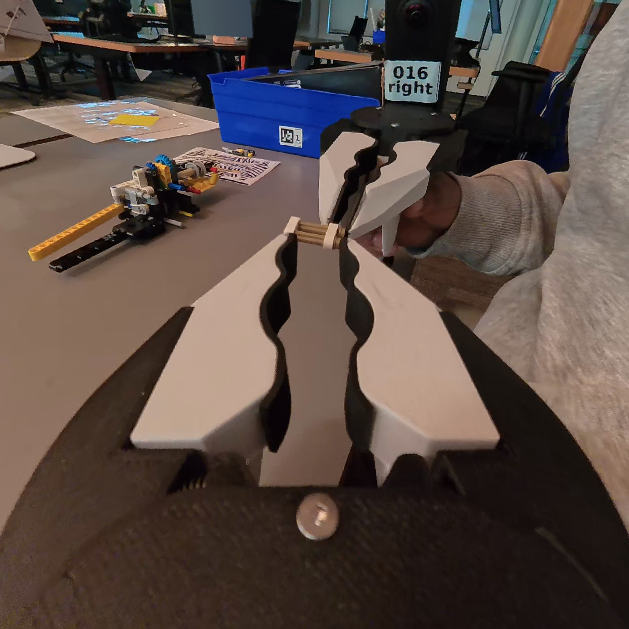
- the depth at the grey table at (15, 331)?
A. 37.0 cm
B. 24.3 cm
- B
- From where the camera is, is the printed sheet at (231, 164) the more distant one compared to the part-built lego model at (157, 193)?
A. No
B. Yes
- B
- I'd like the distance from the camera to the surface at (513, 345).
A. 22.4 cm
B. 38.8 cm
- A
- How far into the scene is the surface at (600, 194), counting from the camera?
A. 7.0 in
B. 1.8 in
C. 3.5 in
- A
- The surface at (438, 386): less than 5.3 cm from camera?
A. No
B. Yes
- A
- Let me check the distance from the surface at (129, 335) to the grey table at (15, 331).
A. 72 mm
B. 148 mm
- A
